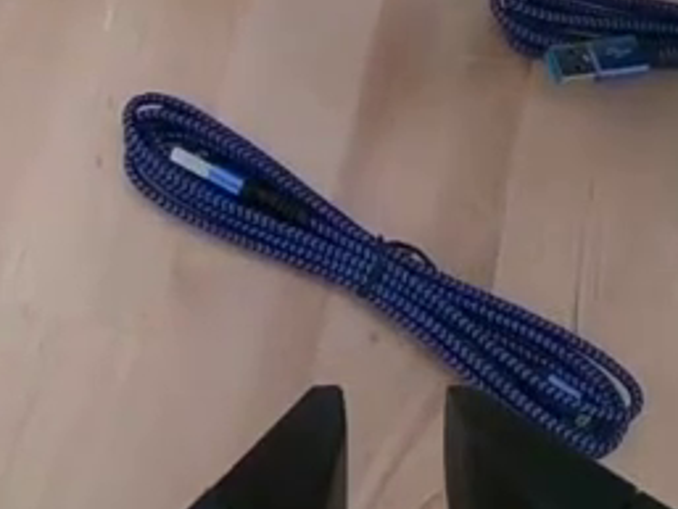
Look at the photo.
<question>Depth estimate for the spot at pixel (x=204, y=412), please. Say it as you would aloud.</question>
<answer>Two hundred thirty-five millimetres.</answer>
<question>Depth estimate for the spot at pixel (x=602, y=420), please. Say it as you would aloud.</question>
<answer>Two hundred thirty-three millimetres.</answer>
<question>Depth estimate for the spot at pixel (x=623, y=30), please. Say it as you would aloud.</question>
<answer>Two hundred sixty-seven millimetres.</answer>
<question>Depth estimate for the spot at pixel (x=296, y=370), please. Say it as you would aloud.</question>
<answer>Two hundred forty-one millimetres.</answer>
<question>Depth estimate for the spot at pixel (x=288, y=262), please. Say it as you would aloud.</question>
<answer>Two hundred forty-seven millimetres.</answer>
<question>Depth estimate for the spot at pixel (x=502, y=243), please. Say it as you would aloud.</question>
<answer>Two hundred fifty-six millimetres.</answer>
